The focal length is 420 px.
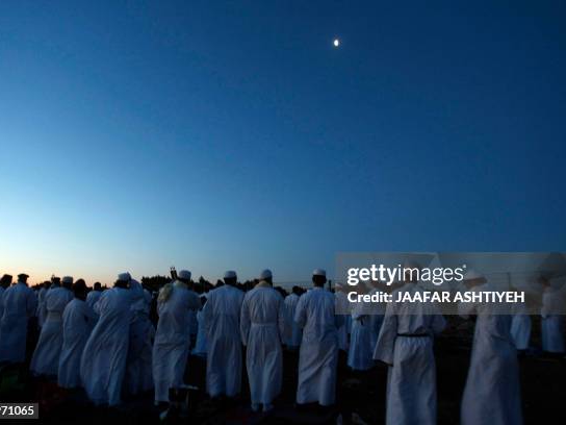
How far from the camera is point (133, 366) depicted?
24.0 ft

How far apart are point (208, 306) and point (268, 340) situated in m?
1.30

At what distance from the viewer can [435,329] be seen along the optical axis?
548cm

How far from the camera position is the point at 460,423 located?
17.7 feet

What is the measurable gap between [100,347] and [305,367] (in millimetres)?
3363

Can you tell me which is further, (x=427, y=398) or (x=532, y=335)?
(x=532, y=335)

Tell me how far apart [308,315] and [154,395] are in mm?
3015

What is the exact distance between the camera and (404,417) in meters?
5.10

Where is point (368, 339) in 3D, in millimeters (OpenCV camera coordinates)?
(2090, 3089, 10283)

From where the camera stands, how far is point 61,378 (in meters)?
7.17

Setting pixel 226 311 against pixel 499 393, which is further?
pixel 226 311

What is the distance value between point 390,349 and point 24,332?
324 inches

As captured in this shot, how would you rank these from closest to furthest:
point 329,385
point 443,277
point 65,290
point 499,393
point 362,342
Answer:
point 499,393, point 329,385, point 65,290, point 362,342, point 443,277

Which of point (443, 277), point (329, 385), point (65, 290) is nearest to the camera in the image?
point (329, 385)

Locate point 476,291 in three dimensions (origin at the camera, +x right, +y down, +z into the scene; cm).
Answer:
(243, 99, 534)

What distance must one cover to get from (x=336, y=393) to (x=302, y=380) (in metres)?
1.39

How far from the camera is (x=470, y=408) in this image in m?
5.06

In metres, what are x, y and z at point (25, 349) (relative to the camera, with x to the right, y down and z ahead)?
(-6.00, 3.19, 9.72)

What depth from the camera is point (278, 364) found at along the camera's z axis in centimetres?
667

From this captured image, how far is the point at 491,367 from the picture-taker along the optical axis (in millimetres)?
5074

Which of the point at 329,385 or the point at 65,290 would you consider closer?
the point at 329,385

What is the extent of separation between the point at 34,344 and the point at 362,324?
30.1ft

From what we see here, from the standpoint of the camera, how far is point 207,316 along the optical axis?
7.39 meters
